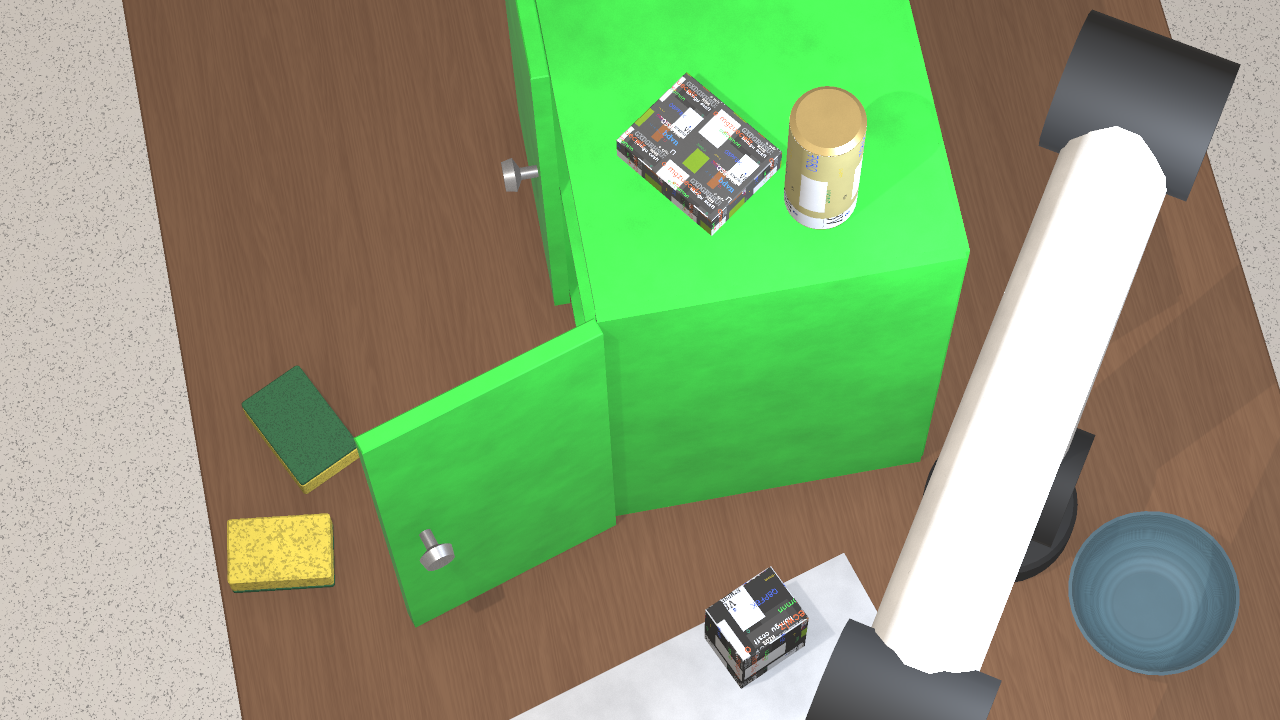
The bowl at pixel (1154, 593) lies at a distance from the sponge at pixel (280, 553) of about 0.7 m.
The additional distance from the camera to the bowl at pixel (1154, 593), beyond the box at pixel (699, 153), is 0.4 m.
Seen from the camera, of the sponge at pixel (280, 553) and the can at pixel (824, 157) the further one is the sponge.
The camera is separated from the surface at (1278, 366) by 3.3 m.
